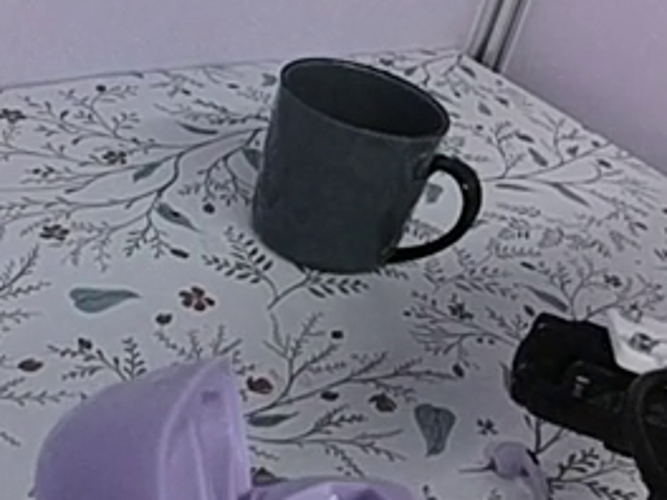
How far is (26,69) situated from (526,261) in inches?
13.59

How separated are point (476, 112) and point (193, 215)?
1.102ft

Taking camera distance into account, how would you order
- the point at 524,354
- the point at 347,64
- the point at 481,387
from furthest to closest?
the point at 347,64 → the point at 481,387 → the point at 524,354

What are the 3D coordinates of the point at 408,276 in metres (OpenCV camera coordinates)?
(0.041, 0.015, 0.471)

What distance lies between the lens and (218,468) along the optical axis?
8.7 centimetres

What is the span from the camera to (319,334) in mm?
407

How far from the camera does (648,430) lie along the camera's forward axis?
0.23 meters

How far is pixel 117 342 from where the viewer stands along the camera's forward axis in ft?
1.19

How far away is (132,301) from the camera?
1.274ft

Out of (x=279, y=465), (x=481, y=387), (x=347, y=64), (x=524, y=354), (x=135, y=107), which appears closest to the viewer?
(x=524, y=354)

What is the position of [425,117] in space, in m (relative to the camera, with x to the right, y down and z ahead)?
(0.049, -0.071, 0.454)

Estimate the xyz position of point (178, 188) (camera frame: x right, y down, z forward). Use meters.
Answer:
(-0.088, -0.035, 0.480)

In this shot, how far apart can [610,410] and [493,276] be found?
27.0 cm

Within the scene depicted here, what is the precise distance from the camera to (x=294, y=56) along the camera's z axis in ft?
2.31

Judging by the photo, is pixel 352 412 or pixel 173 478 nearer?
pixel 173 478

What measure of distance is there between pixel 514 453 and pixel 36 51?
1.274 ft

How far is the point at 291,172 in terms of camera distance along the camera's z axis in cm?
42.5

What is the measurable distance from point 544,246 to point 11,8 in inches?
14.65

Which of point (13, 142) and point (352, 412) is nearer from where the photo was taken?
point (352, 412)

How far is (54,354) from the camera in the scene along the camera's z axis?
34.3 cm

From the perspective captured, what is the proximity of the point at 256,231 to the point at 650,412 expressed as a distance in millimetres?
276

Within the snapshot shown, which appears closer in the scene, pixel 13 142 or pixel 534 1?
pixel 13 142

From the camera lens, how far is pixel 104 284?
39.3 centimetres
